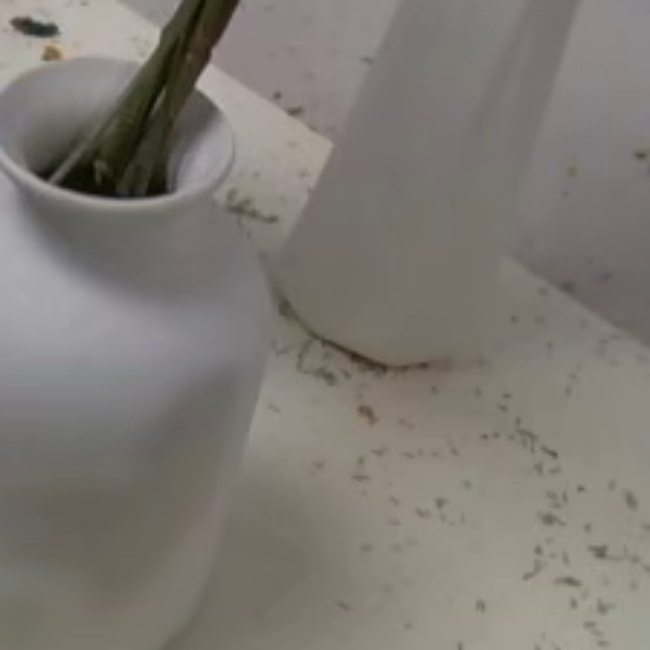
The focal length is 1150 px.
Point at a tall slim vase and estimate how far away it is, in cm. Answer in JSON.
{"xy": [393, 251], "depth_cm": 36.5}
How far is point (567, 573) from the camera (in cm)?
34.9
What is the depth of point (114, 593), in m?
0.26
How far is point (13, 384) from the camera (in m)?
0.22
